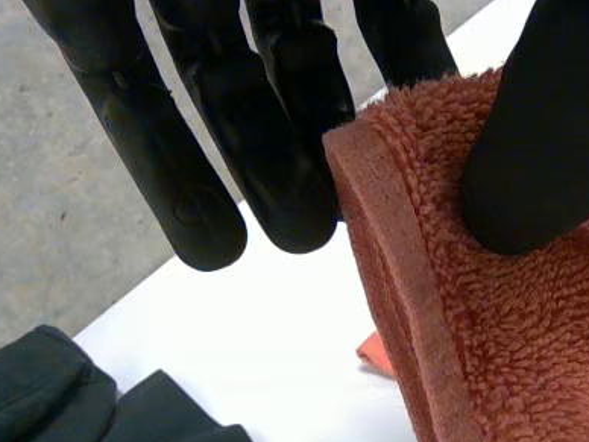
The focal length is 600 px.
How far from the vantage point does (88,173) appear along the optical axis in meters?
0.619

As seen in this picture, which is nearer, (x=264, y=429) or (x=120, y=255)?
(x=264, y=429)

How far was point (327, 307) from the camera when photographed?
38.4 centimetres

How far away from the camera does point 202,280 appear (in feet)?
1.788

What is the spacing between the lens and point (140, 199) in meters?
0.642

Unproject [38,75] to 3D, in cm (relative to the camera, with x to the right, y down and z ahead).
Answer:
(-23.4, -13.4, 59.2)

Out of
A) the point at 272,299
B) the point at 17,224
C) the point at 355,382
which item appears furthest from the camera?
the point at 17,224

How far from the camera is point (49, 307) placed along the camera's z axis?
61.8cm

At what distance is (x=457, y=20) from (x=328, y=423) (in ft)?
2.074

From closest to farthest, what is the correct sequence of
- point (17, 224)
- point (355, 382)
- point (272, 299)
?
point (355, 382)
point (272, 299)
point (17, 224)

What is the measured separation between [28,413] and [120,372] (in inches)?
5.51

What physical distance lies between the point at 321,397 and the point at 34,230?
1.303ft

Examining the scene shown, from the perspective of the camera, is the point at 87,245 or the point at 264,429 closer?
the point at 264,429

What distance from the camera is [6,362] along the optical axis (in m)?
0.371

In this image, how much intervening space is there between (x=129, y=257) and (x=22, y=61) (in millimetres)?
207

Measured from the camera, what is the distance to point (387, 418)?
11.16 inches

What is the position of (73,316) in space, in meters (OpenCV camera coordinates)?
(-0.221, 0.098, 0.627)

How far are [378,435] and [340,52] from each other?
53.3cm

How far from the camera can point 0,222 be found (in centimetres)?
59.3

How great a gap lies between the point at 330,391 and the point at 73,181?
39.8 centimetres

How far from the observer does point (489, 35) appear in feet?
2.152

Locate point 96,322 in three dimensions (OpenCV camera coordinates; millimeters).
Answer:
(-197, 104, 623)

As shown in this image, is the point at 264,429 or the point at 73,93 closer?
the point at 264,429
